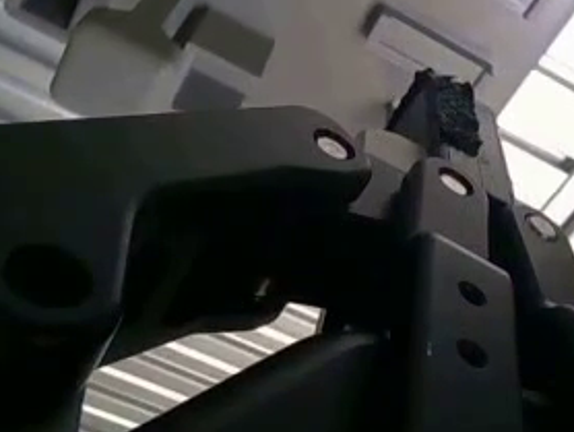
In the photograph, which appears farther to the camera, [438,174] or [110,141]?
[438,174]

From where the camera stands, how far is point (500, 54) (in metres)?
0.35

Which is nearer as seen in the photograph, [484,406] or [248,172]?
[484,406]

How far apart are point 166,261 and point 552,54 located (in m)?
0.30

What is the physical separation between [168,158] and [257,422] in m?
0.03

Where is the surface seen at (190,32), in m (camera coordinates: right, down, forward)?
(-0.040, -0.078, 0.350)

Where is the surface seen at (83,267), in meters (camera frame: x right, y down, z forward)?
(-0.017, 0.004, 0.075)

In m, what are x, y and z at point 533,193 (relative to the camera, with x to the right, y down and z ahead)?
(0.126, -0.011, 0.405)

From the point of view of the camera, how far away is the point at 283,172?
0.10m

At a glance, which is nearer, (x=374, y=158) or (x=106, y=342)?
(x=106, y=342)

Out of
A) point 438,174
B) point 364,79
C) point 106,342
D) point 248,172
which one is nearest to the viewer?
point 106,342

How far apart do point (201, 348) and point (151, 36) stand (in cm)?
29.1

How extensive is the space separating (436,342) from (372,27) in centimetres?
29.2

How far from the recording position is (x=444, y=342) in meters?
0.08

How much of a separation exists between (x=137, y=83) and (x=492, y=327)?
0.17 metres

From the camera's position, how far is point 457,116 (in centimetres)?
14.6

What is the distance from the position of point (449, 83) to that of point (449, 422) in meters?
0.10

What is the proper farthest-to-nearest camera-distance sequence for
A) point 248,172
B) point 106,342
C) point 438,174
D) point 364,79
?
point 364,79, point 438,174, point 248,172, point 106,342

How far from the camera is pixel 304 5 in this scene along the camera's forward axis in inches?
14.01

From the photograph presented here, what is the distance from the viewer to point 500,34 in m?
0.35

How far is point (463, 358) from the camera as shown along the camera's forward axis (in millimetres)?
85

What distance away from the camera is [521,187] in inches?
15.96

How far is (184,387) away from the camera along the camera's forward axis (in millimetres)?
520
